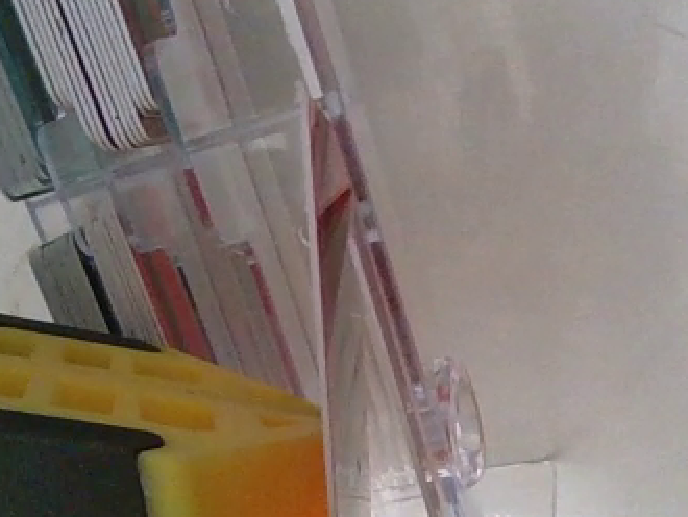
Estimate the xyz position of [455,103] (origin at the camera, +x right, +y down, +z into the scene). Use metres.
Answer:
(0.025, -0.034, 0.189)

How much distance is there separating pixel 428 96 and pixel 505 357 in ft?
0.212

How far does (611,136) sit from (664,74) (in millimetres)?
16

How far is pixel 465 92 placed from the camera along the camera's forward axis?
0.188m

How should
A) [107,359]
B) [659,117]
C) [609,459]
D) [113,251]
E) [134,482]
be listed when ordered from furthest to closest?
[609,459] > [659,117] > [113,251] > [107,359] > [134,482]

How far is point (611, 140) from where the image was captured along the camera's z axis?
183mm

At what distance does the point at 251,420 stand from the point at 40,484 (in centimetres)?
3.1

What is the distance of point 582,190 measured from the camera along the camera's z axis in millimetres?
186

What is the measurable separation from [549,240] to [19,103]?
0.383 ft

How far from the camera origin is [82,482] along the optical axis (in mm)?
88

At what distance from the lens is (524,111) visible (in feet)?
0.609

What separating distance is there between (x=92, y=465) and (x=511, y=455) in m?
0.141

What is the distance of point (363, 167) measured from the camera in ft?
0.640

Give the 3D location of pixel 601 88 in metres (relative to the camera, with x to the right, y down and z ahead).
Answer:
(0.055, -0.036, 0.181)

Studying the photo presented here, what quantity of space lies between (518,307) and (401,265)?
30 mm

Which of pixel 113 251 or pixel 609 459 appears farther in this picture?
pixel 609 459

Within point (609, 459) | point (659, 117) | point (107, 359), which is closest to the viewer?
point (107, 359)

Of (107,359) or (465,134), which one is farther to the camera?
(465,134)

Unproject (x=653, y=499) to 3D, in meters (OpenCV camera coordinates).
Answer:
(0.077, 0.060, 0.200)

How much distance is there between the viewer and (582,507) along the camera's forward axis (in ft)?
0.673

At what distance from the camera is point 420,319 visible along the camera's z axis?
0.668 ft

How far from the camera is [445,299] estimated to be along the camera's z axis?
0.200 metres

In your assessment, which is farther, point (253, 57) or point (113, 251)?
point (253, 57)
